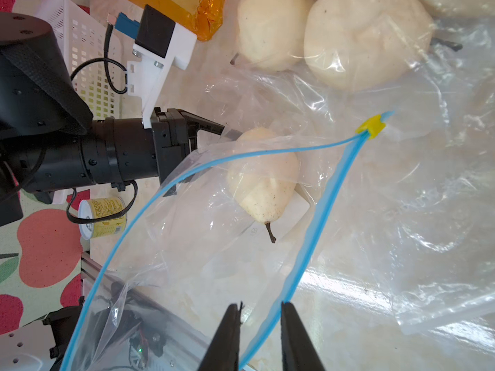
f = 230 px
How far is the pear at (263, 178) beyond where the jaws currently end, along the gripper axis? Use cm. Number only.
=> 12.7
